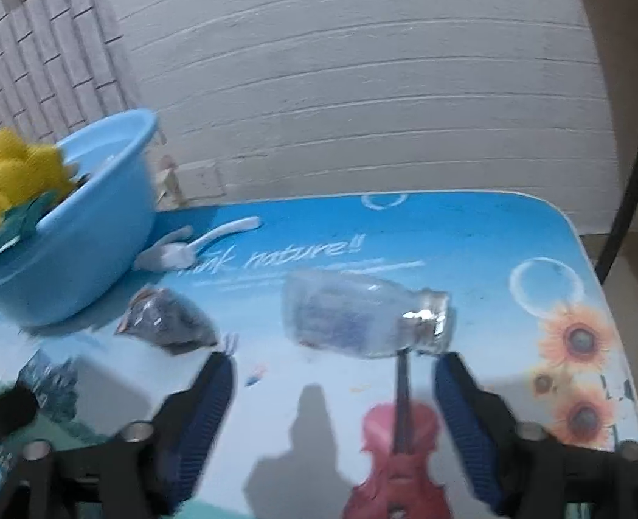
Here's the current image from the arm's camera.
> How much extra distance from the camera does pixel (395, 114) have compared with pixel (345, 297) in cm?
50.3cm
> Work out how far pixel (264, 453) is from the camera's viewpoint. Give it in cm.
15.6cm
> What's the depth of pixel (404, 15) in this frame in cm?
53.5cm
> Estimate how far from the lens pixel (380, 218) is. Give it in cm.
26.8cm
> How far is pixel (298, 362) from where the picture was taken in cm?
19.1cm
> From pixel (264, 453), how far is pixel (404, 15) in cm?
66.1cm
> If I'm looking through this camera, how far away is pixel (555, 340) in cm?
16.5cm
